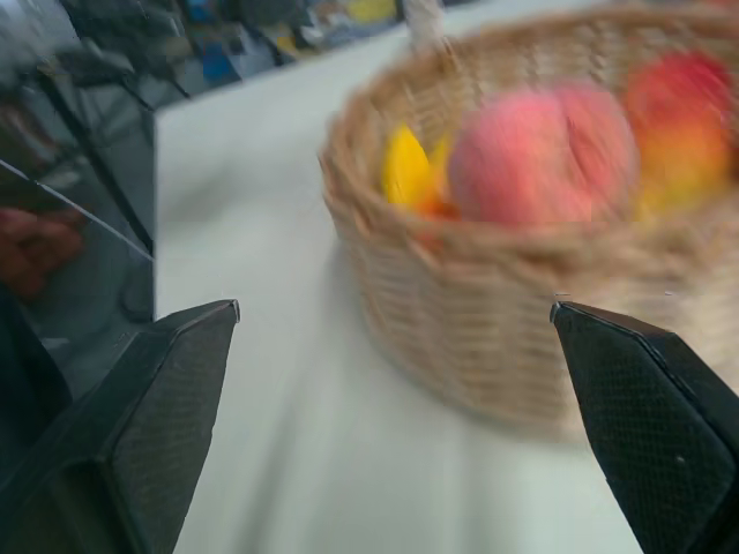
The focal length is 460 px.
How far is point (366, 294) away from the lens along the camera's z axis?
21.1cm

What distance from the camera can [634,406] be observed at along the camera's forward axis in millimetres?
73

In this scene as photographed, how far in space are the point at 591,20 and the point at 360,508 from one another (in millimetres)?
274

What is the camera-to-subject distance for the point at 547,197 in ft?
0.486

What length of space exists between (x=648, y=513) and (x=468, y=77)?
0.255m

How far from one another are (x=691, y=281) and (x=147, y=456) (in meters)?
0.138

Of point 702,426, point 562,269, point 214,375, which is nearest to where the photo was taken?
point 702,426

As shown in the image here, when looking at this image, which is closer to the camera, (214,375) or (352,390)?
(214,375)

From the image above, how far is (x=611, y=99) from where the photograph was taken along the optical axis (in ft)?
0.549

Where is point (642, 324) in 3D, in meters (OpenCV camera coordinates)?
(0.049, 0.009, 0.080)

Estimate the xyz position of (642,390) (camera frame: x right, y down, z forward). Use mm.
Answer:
(44, 18, 71)

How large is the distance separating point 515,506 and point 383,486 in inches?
2.03

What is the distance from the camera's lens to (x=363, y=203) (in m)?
0.163

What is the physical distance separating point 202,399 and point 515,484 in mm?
138

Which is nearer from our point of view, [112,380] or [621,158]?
[112,380]

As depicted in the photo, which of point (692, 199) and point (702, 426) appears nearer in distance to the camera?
point (702, 426)

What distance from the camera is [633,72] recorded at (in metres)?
0.248

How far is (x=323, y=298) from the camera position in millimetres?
279

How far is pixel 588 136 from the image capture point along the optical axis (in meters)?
0.156

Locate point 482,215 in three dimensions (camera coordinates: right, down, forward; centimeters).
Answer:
(4.1, -2.0, 15.7)

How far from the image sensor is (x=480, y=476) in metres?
0.178

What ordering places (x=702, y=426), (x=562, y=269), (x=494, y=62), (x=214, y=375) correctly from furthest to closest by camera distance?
1. (x=494, y=62)
2. (x=562, y=269)
3. (x=214, y=375)
4. (x=702, y=426)

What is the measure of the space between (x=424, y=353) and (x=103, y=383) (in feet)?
0.499
